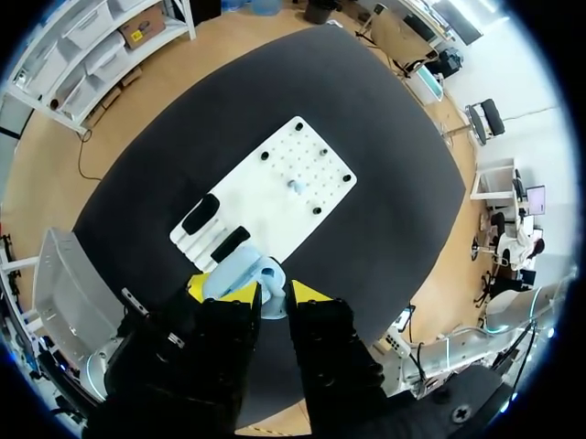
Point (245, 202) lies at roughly 29.1 cm from the camera.
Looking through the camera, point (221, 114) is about 29.1 cm away.
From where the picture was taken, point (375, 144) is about 34.5 cm away.
